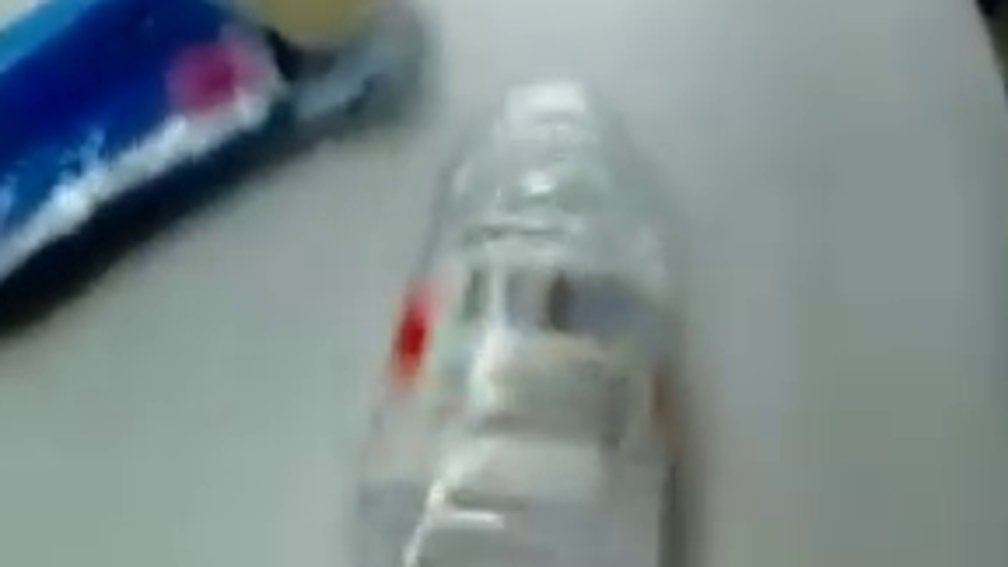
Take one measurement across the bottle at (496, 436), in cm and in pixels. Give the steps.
Actual size ≈ 5.0 cm
Endpoints: (372, 429), (665, 447)
Size in the image = √((665 − 372)² + (447 − 429)²) = 294 px
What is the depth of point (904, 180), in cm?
22.3
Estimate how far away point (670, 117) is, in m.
0.248
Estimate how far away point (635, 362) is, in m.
0.128
